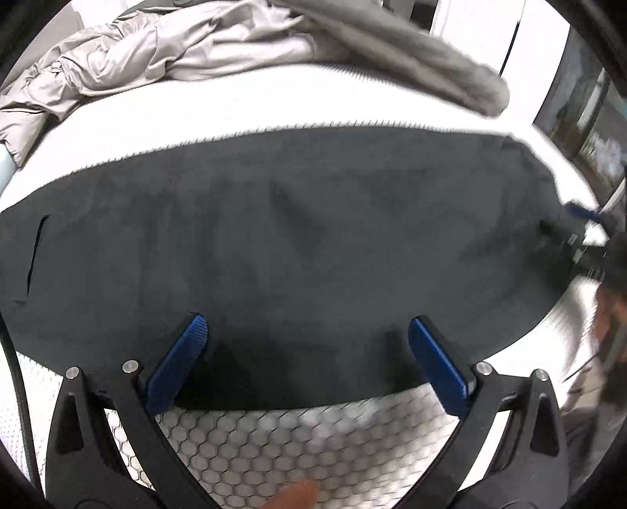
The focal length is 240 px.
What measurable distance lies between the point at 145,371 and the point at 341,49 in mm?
686

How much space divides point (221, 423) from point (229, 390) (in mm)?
20

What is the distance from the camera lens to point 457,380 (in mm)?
63

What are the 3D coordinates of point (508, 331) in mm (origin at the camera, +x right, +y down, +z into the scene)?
(154, 62, 130)

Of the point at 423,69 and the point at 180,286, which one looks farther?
the point at 423,69

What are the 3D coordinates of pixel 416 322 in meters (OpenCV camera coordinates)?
(0.052, 0.034, 0.105)

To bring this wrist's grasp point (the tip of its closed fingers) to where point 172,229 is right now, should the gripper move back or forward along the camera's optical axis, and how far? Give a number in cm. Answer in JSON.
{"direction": "forward", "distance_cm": 3.4}

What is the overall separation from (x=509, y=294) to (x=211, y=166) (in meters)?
0.295

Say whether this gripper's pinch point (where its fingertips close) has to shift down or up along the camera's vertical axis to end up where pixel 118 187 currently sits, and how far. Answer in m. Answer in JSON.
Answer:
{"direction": "up", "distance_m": 0.103}

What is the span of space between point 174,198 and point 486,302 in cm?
26.8

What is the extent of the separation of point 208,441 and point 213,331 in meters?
0.065

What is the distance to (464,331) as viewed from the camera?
130 millimetres

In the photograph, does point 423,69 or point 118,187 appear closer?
point 118,187

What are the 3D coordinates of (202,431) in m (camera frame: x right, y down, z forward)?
(-0.057, 0.096, 0.092)

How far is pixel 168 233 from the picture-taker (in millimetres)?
162

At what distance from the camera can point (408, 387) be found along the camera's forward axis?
0.374ft

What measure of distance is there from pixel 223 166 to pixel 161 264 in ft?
0.381

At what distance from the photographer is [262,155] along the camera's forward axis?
22.7 cm

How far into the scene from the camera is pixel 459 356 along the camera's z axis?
0.074m

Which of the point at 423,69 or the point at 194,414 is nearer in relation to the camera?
the point at 194,414

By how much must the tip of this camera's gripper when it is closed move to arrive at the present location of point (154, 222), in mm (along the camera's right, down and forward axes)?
(-127, -58, 38)

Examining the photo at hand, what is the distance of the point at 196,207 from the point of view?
179 millimetres

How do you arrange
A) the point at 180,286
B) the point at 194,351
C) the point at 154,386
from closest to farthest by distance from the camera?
the point at 154,386
the point at 194,351
the point at 180,286

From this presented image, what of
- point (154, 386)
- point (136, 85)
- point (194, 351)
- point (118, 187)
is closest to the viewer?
point (154, 386)

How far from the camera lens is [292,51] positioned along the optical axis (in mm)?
435

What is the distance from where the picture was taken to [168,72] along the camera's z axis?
1.297 feet

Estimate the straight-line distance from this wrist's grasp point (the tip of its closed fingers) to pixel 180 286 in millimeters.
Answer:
85
